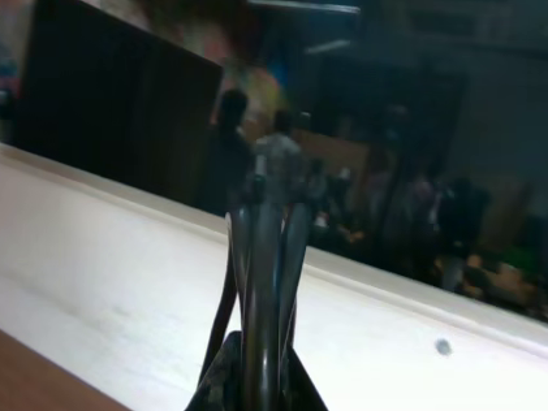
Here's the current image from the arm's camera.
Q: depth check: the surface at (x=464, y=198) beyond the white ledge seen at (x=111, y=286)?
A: Nope.
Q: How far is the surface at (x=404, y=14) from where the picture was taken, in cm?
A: 68.4 centimeters.
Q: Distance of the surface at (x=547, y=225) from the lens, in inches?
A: 24.1 inches.
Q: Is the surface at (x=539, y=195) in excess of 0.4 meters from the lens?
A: Yep.
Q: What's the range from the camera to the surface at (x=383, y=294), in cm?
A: 59.2 centimeters.
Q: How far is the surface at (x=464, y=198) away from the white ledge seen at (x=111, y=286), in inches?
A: 24.8 inches.
